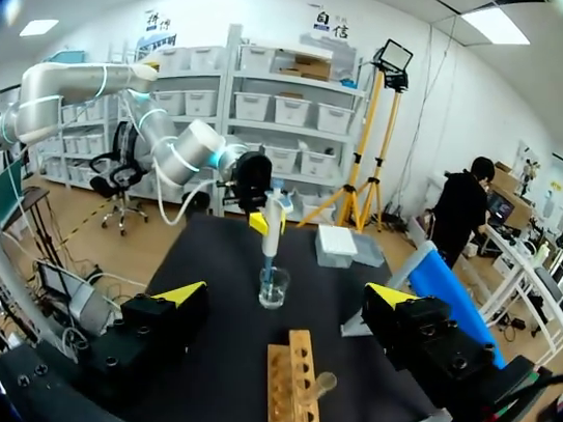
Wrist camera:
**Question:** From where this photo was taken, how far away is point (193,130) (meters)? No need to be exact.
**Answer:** 0.46 m

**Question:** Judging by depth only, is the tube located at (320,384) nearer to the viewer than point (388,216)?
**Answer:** yes

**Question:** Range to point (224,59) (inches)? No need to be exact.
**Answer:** 56 in

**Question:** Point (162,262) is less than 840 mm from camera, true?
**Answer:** yes

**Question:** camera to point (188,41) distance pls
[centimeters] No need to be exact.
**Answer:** 170 cm

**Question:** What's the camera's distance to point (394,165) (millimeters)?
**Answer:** 2270 mm

